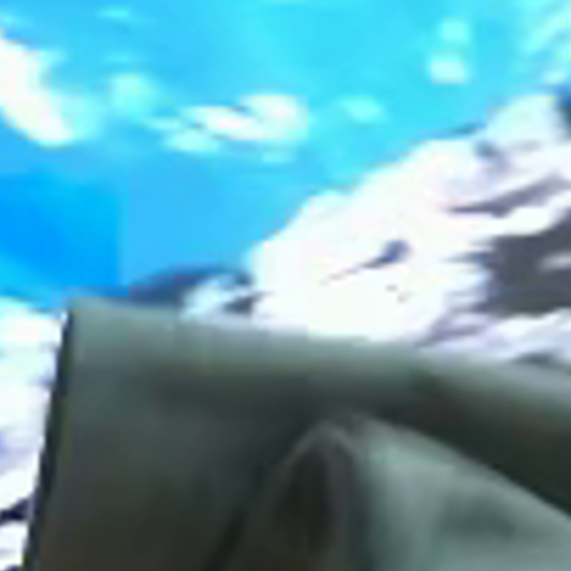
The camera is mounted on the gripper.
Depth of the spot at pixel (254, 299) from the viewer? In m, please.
Roughly 0.215 m from the viewpoint.
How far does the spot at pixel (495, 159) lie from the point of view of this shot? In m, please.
I'd estimate 0.220 m.
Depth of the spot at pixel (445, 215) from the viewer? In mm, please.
It's roughly 219 mm from the lens.
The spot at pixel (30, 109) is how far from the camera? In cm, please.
Roughly 21.2 cm from the viewpoint.
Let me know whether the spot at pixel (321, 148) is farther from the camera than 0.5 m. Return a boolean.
false
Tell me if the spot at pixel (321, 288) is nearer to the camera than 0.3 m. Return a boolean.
true
